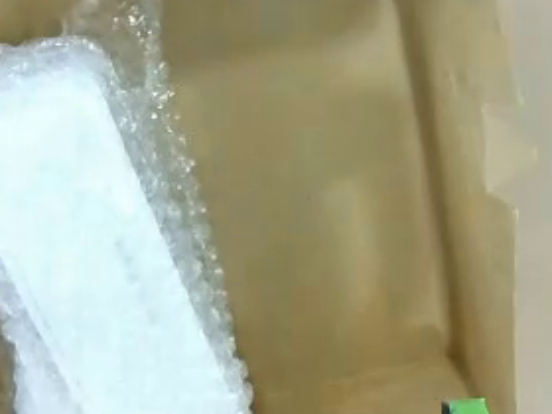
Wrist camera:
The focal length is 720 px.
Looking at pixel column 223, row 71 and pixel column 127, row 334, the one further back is pixel column 223, row 71.
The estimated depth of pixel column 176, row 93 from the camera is 27 centimeters.
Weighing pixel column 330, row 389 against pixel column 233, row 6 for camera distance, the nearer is pixel column 233, row 6.
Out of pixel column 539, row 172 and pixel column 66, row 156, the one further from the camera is pixel column 539, row 172.
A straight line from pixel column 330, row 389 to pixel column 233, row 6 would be 16 centimeters long.
